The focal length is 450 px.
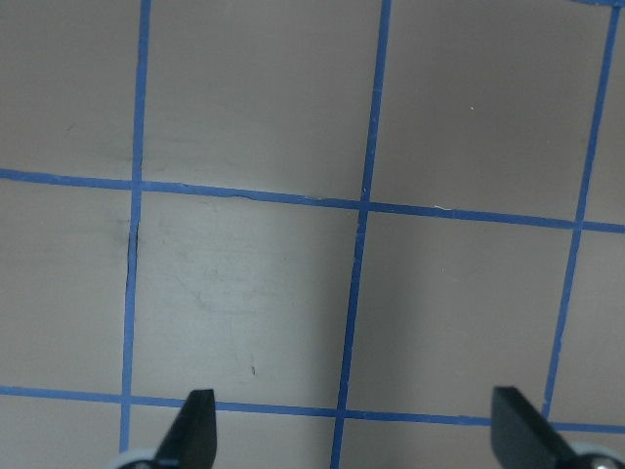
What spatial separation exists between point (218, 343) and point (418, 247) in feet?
0.800

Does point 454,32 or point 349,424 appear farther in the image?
point 349,424

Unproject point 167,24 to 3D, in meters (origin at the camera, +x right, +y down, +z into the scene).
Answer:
(-0.150, -0.210, 0.453)

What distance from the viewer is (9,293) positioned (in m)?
0.480

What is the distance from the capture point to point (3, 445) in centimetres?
50.2

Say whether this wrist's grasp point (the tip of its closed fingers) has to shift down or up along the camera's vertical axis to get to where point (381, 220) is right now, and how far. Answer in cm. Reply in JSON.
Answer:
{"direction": "up", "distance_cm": 7.3}

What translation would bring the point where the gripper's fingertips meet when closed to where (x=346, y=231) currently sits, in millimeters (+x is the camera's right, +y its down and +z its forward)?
(20, -61, 328)

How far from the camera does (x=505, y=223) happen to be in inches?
19.48

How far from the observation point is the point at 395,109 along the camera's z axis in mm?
474

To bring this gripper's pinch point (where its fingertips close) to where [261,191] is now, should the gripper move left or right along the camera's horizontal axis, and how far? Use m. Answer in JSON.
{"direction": "left", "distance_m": 0.071}

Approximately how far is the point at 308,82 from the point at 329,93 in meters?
0.025

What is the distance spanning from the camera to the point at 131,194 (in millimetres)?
473

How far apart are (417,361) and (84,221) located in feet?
1.288

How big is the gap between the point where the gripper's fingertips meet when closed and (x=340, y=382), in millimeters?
367

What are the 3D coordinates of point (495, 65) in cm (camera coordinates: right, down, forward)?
(18.7, -17.6, 47.2)

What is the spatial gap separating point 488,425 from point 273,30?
0.498m

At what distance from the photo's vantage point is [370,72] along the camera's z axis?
1.535 ft

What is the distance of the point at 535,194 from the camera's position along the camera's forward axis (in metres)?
0.492

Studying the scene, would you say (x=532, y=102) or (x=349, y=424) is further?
(x=349, y=424)

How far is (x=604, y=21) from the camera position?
18.55 inches

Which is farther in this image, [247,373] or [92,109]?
[247,373]

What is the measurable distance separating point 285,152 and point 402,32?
6.77 inches

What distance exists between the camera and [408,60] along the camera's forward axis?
0.468m

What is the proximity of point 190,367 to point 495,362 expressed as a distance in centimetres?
34.4

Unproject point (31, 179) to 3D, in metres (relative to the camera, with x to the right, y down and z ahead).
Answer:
(-0.295, -0.056, 0.466)
